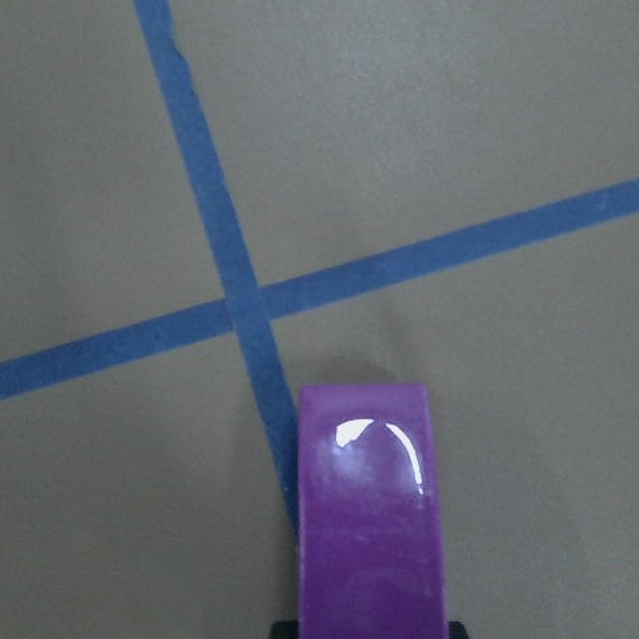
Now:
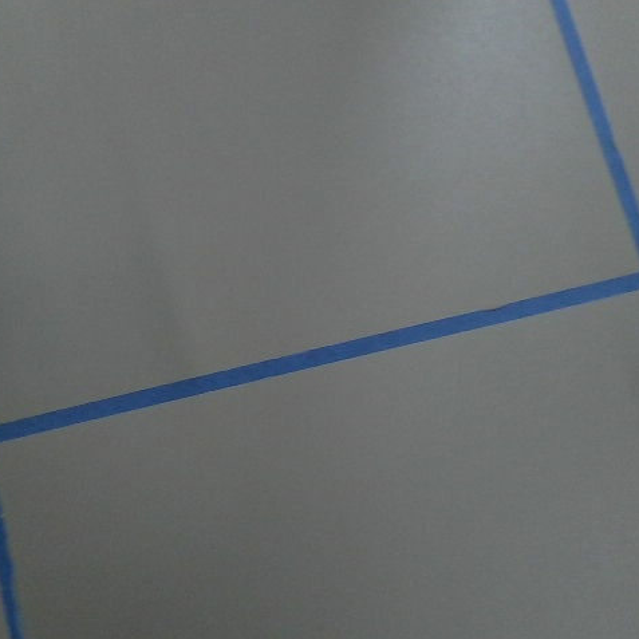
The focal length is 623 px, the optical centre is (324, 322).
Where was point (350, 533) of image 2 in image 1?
out of view
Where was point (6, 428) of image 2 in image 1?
out of view
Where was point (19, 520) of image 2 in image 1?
out of view
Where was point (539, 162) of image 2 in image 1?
[15, 88]
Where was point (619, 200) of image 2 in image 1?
[177, 157]
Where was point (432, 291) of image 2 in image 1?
out of view
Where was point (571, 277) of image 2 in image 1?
[73, 321]
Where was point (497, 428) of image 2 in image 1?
out of view
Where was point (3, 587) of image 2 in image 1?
out of view
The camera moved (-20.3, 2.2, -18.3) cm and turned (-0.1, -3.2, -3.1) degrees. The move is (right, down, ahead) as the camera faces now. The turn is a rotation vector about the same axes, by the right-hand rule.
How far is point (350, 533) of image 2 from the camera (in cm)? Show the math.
In image 1: out of view, so can't triangulate
Estimated depth ≈ 34.6 cm
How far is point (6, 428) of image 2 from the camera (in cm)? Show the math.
In image 1: out of view, so can't triangulate
Estimated depth ≈ 35.4 cm
